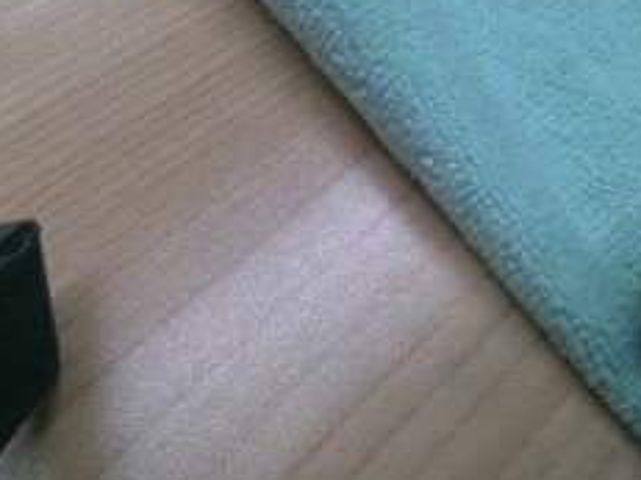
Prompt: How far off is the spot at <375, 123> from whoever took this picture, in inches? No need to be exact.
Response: 4 inches

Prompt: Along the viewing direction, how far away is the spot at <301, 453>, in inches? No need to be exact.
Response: 3 inches

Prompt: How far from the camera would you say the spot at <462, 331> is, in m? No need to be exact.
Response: 0.10 meters

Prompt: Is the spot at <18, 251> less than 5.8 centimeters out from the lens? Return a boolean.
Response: False

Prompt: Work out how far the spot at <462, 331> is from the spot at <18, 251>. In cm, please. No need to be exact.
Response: 7 centimeters

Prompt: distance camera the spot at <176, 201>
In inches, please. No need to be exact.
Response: 4 inches

